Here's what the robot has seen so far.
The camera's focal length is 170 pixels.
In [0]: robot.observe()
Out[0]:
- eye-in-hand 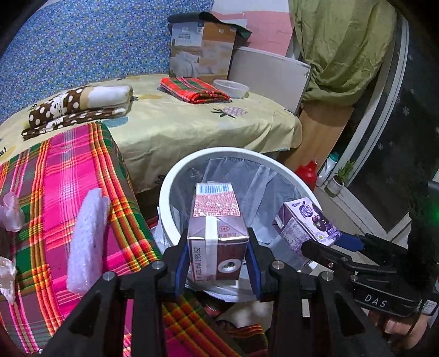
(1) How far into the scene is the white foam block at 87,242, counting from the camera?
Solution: ~107 millimeters
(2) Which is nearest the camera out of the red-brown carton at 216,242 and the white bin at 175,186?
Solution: The red-brown carton
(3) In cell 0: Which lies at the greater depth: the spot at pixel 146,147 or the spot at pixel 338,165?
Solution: The spot at pixel 338,165
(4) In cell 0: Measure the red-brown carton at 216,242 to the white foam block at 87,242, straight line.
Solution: ~111 millimeters
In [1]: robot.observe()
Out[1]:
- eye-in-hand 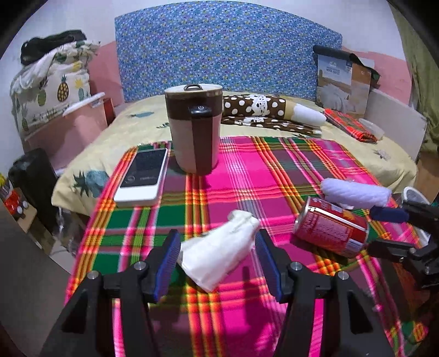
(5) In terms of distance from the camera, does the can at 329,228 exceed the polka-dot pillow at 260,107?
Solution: No
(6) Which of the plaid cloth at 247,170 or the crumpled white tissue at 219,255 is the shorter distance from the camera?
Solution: The crumpled white tissue
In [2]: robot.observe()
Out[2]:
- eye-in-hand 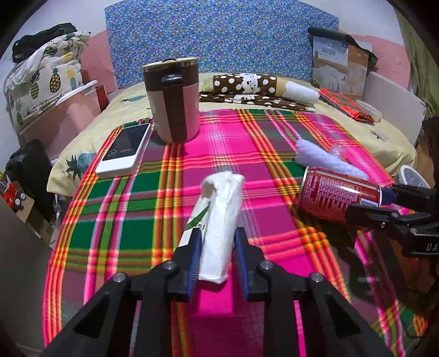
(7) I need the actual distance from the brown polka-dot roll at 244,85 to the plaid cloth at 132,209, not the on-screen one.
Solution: ~618 millimeters
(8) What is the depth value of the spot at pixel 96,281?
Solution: ~112 millimeters
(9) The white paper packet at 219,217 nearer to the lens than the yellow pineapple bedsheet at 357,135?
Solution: Yes
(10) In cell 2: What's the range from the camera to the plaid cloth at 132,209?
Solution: ~173 millimeters
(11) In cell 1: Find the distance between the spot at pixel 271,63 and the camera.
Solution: ~1000 millimeters
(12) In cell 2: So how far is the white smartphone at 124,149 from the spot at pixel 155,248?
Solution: ~175 millimeters
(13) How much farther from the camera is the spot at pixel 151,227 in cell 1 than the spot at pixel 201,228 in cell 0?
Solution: 92 millimeters
